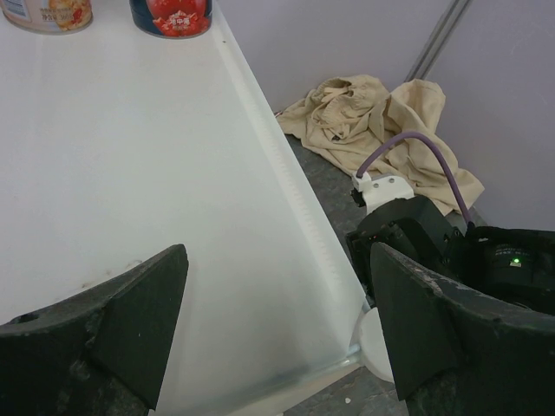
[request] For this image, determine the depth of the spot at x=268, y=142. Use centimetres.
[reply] It's about 24 centimetres away.
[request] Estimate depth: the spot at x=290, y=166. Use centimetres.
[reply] 23 centimetres.
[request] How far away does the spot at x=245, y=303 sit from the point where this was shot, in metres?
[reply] Around 0.17 metres.
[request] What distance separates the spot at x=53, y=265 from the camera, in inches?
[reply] Looks like 6 inches.
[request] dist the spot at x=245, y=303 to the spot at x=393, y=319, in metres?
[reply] The distance is about 0.07 metres.
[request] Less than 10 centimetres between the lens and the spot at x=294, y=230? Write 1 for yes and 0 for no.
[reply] 0
